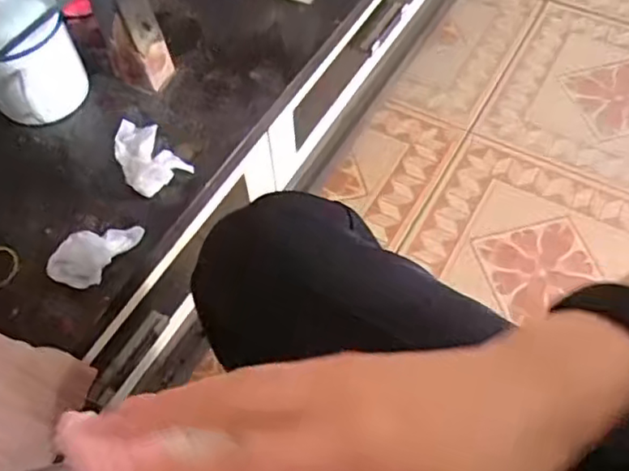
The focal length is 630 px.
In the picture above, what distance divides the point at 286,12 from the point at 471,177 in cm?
40.9

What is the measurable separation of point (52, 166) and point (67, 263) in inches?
5.72

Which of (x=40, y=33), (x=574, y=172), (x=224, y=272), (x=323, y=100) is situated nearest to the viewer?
(x=224, y=272)

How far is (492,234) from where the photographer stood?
3.285ft

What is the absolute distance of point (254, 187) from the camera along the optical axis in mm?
777

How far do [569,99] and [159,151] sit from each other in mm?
844

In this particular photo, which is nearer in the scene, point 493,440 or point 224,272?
point 493,440

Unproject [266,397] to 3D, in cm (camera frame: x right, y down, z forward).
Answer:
(-1.6, 5.3, 20.4)

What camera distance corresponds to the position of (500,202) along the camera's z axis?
3.384 ft

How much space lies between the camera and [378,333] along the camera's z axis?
1.583 feet

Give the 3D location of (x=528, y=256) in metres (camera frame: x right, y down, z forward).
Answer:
(0.333, 0.032, 0.980)

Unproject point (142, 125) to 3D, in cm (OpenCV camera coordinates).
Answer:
(-18.6, -11.9, 67.9)

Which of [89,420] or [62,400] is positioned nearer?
[89,420]

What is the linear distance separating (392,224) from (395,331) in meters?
0.547

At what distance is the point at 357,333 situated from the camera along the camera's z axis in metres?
0.486

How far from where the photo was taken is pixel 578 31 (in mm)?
1272

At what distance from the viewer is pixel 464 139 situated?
3.631 ft

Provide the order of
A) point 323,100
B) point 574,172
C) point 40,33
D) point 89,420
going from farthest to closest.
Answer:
point 574,172 > point 323,100 > point 40,33 > point 89,420

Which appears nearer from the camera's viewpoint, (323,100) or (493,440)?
(493,440)

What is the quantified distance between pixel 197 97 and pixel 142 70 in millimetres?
65

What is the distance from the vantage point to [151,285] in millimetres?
651

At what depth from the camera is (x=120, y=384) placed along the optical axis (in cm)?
64.5

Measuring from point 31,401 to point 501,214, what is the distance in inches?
29.87
